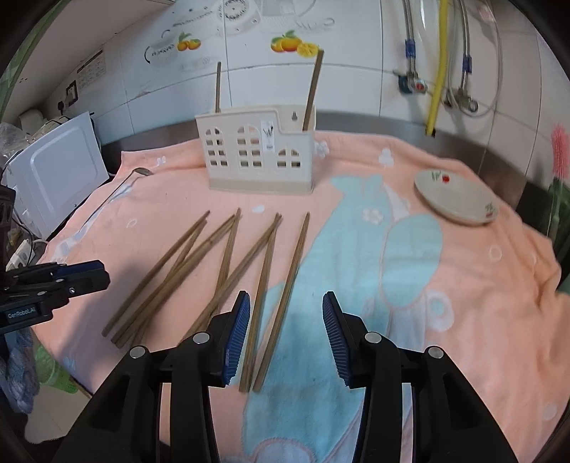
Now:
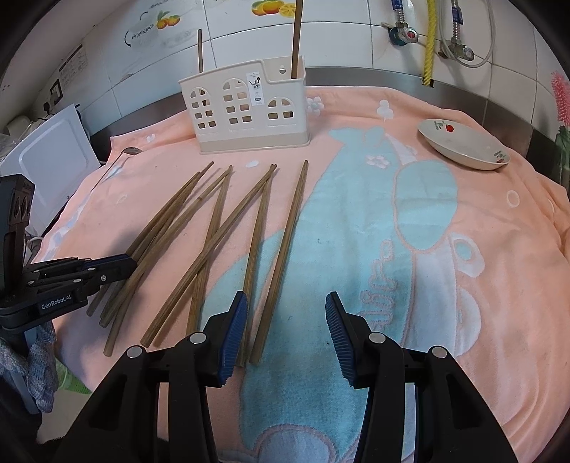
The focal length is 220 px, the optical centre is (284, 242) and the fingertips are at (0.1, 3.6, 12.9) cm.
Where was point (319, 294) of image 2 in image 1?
[310, 340]
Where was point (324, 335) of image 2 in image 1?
[311, 373]
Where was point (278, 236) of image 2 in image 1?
[280, 287]
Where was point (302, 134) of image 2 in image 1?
[306, 183]
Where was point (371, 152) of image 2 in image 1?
[367, 205]
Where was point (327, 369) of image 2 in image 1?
[311, 399]
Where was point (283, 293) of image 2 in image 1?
[282, 337]
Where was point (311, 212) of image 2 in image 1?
[308, 267]
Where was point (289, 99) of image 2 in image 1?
[298, 151]
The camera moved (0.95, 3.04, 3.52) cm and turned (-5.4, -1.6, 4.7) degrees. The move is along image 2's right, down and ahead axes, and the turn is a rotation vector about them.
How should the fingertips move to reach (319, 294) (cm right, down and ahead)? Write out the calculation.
Same point in image 1: (310, 340)
Lens distortion: too large to triangulate
Depth by eye: about 14.9 cm
Right of the camera = (x - centre x) * depth / focal length = (319 - 284) * 14.9 / 220 = 2.4 cm
Down from the camera = (y - centre y) * depth / focal length = (294 - 242) * 14.9 / 220 = 3.5 cm
Offset = (right, down, depth) - fingertips = (2.4, 3.5, 14.9) - (0.1, 3.6, 12.9) = (2.3, -0.1, 2.0) cm
Is that point where the fingertips would close? no
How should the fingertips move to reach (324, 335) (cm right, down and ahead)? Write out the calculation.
Same point in image 1: (311, 373)
Lens distortion: too large to triangulate
Depth by eye: about 12.8 cm
Right of the camera: about 2.5 cm
Down from the camera: about 5.8 cm
Offset = (right, down, depth) - fingertips = (2.5, 5.8, 12.8) - (0.1, 3.6, 12.9) = (2.4, 2.2, -0.1) cm
Is that point where the fingertips would close? no
